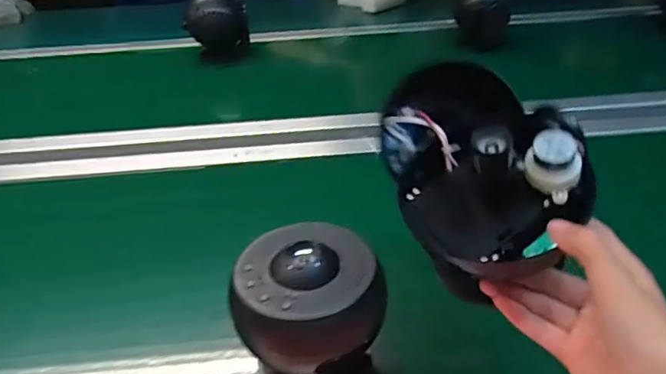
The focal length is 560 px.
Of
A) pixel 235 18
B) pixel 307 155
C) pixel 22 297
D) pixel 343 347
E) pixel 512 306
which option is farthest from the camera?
pixel 235 18

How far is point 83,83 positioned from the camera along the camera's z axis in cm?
108.6

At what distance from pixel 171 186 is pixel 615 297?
21.12 inches

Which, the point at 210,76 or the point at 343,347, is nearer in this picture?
the point at 343,347

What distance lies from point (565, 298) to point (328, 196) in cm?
39.4

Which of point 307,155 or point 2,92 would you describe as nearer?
point 307,155

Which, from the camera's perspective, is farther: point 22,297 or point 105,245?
point 105,245

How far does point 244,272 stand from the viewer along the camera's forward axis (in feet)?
1.33

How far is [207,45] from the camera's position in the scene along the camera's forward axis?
3.508ft

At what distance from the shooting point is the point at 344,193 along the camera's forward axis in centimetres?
69.7

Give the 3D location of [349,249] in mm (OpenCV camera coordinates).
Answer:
(12, 47, 419)

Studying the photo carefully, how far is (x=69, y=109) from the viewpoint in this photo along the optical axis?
1103 millimetres

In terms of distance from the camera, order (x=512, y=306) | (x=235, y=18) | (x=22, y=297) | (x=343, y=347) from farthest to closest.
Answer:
(x=235, y=18), (x=22, y=297), (x=343, y=347), (x=512, y=306)

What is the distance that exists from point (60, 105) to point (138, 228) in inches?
22.20

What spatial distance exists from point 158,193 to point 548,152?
49.0cm

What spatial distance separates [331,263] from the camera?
40.6 centimetres

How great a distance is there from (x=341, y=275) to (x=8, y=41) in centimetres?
136.4

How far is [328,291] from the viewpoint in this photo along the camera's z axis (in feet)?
1.26

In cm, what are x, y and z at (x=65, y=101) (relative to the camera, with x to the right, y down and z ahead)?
(-51.3, -16.5, 109.3)

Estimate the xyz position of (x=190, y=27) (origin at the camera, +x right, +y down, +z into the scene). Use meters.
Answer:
(-0.265, -0.297, 1.053)

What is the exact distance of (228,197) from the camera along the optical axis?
69.5 centimetres

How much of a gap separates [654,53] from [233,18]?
1204 millimetres

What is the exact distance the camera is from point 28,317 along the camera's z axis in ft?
1.85
